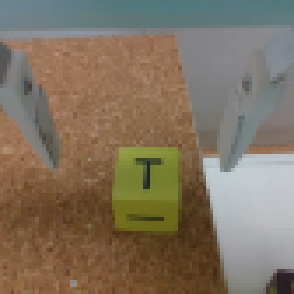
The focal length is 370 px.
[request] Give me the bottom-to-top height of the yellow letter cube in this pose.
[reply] 3.5cm
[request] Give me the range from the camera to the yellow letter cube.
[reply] 19.6cm
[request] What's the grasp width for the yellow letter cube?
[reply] 3.4cm
